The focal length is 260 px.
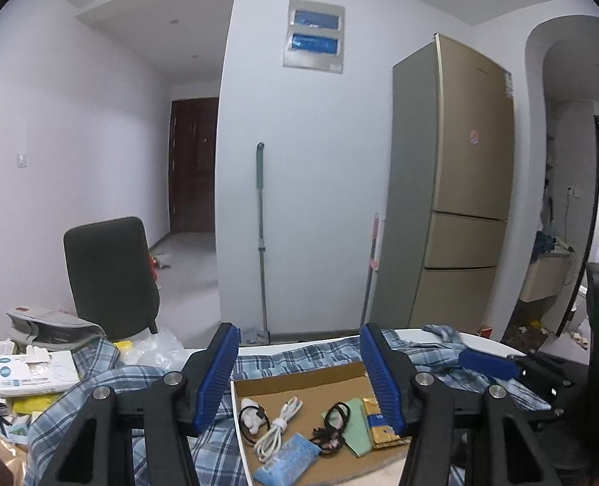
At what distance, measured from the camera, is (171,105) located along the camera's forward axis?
332.1cm

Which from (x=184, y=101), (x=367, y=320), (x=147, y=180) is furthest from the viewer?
(x=184, y=101)

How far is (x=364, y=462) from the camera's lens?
0.240m

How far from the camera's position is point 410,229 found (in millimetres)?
1169

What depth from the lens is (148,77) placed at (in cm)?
234.6

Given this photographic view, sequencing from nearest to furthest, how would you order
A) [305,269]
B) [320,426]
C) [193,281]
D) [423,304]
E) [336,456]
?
[336,456], [320,426], [423,304], [305,269], [193,281]

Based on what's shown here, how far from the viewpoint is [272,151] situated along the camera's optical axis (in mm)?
1288

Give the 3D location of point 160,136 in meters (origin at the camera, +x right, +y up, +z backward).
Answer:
(-1.975, 1.561, -3.131)

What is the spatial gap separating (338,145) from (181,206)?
10.519 feet

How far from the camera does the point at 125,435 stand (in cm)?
5.4

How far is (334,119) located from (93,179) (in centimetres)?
201.9

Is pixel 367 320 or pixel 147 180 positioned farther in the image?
pixel 147 180

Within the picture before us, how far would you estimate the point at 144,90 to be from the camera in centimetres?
234.7

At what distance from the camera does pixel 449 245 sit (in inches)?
39.86

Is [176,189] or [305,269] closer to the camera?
[305,269]

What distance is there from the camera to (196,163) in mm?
3631

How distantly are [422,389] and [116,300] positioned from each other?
1.099 meters

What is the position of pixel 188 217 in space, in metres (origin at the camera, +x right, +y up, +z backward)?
(-1.750, 0.426, -3.841)

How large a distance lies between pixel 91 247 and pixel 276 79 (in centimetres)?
116.6

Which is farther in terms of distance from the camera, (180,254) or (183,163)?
(183,163)

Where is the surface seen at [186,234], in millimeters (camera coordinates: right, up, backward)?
(-1833, 164, -3980)

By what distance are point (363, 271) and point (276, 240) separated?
555mm

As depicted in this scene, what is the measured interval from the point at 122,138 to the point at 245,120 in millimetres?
1865
